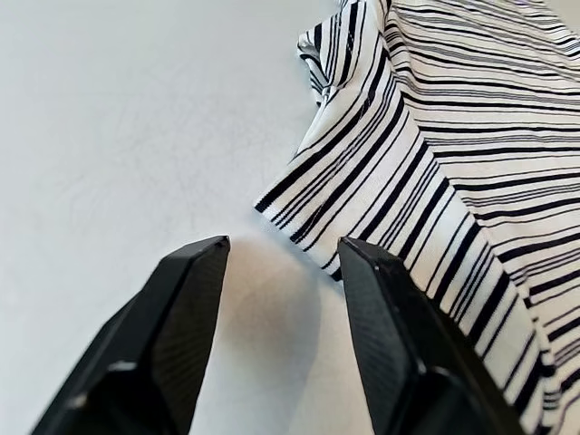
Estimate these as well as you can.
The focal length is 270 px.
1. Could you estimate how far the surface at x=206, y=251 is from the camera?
Roughly 7.9 centimeters from the viewpoint.
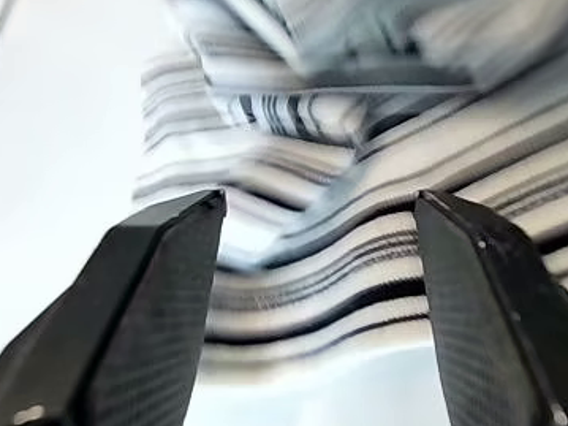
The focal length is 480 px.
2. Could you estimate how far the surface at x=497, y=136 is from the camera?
Roughly 9.8 centimeters from the viewpoint.
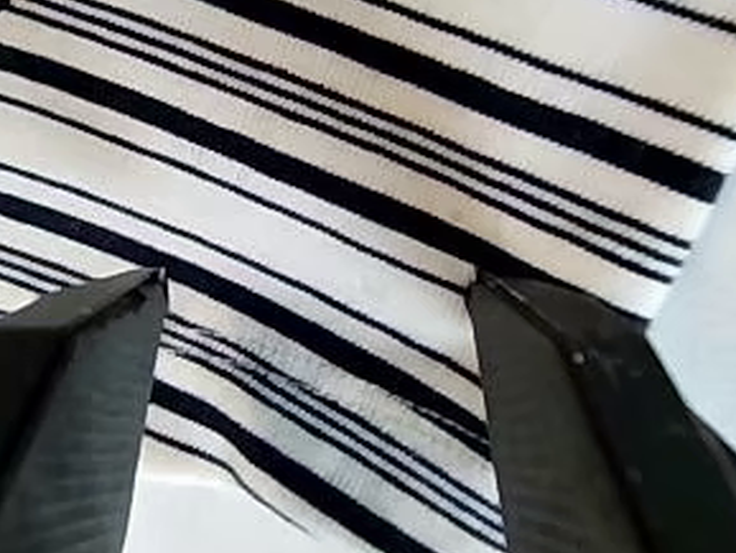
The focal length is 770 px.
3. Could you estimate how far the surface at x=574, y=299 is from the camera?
Roughly 7.7 centimeters from the viewpoint.
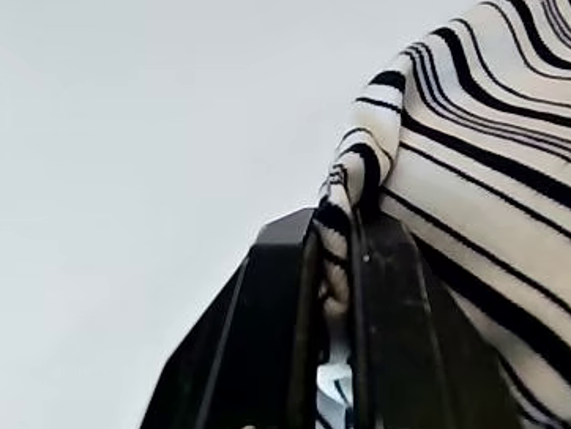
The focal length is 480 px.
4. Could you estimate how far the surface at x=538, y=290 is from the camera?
Roughly 7.7 centimeters from the viewpoint.
